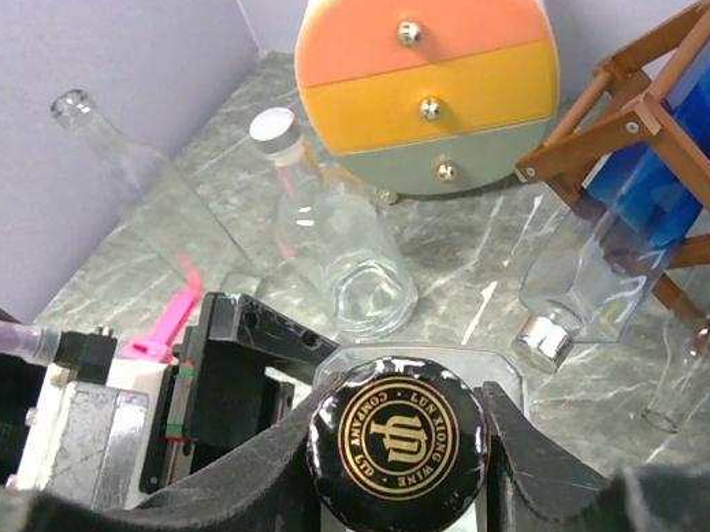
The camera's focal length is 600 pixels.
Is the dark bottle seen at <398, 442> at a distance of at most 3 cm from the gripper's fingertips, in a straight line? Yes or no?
No.

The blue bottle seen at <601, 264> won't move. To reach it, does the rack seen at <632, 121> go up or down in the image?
down

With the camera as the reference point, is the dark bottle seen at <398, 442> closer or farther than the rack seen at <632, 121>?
closer

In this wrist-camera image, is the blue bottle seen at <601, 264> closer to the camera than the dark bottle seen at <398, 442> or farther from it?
farther

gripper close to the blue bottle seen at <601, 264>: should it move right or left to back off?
left

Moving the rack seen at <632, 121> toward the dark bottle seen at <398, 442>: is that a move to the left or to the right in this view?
left

